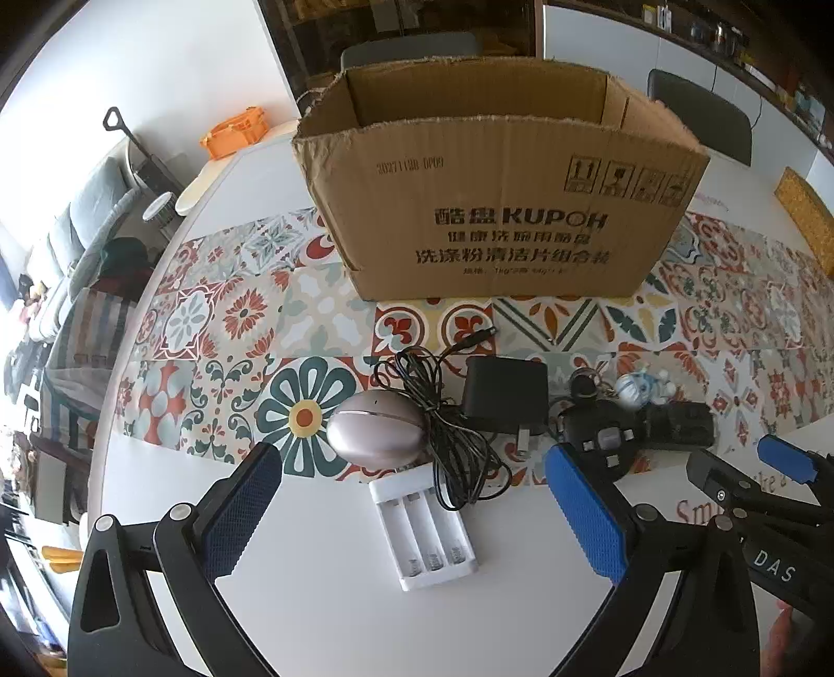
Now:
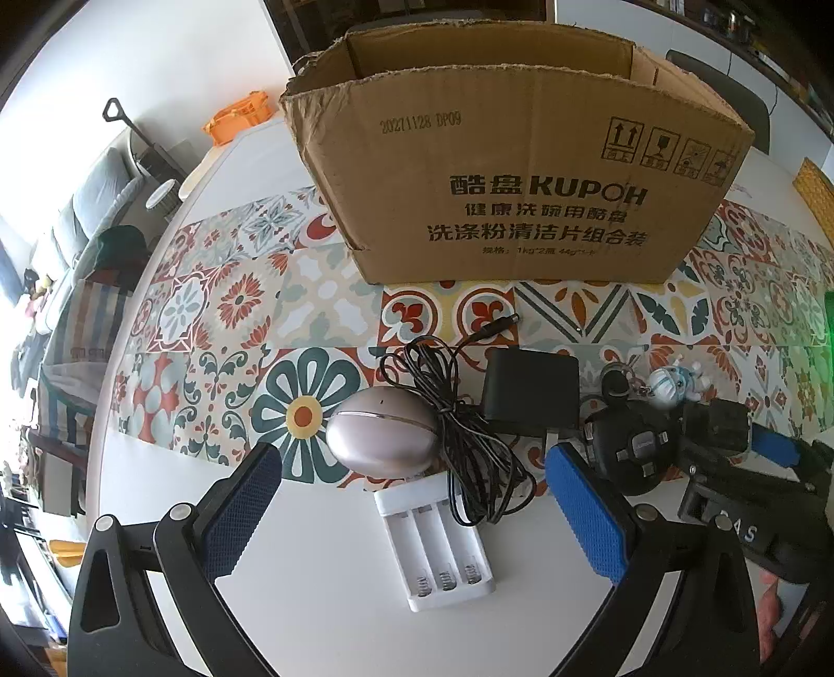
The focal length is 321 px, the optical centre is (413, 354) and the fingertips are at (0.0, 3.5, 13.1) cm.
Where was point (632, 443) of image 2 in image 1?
[597, 436]
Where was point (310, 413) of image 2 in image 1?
[311, 414]
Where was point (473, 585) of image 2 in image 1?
[457, 565]
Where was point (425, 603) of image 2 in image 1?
[415, 582]
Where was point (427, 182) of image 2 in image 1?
[415, 214]
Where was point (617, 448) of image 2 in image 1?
[584, 440]
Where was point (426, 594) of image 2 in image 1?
[416, 575]
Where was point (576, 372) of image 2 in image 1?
[546, 377]
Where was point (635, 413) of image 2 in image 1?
[602, 411]
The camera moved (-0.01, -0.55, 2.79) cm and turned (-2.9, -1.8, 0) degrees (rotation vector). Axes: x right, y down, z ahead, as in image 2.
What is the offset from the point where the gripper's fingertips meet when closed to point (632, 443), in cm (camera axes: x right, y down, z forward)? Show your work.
Match in image 1: (597, 436)
Lens distortion: too large to triangulate
Depth by eye ≈ 13.2 cm
Right of the camera ≈ 11.2 cm
Down from the camera ≈ 4.6 cm
From the fingertips = (right, down, depth) − fingertips = (11.2, 4.6, 13.2) − (0.0, 3.5, 13.1) = (11.2, 1.1, 0.1) cm
Between the fingers? no
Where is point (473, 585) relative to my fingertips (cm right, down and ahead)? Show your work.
Match in image 1: (457, 565)
Lens distortion: too large to triangulate
Depth by eye ≈ 13.0 cm
Right of the camera ≈ 3.0 cm
Down from the camera ≈ 11.7 cm
From the fingertips = (right, down, depth) − fingertips = (3.0, 11.7, 13.0) − (0.0, 3.5, 13.1) = (3.0, 8.2, -0.1) cm
Between the fingers? no
